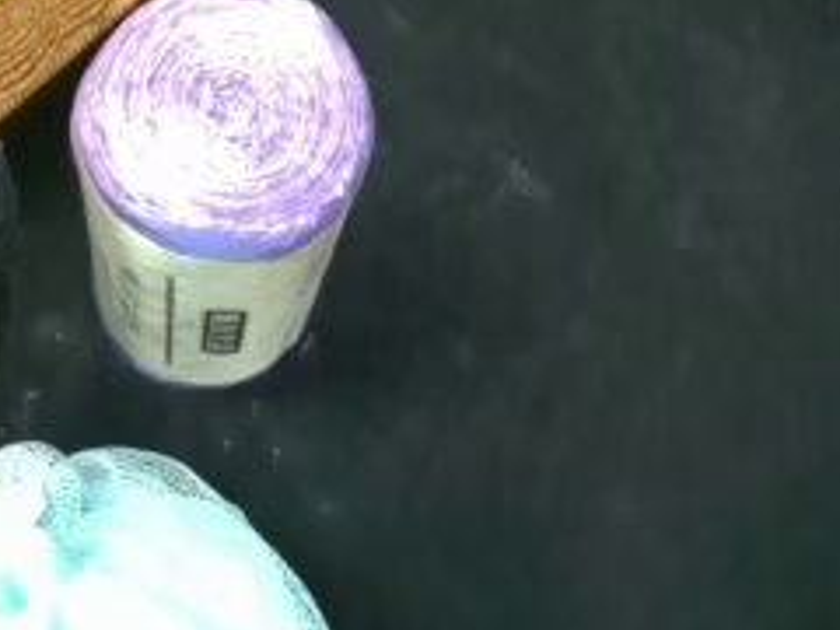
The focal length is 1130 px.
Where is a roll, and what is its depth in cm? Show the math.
Pixel: (218, 120)
Edges: (73, 124), (336, 228)
Span in the image = √((336 - 73)² + (228 - 124)²) = 283 px
Actual span ≈ 5.8 cm
Distance = focal length × actual span / span in the image = 1130 × 5.8 / 283 = 23.2 cm
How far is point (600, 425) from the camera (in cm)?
33.9
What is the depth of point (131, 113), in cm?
23.2
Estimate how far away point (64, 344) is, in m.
0.32
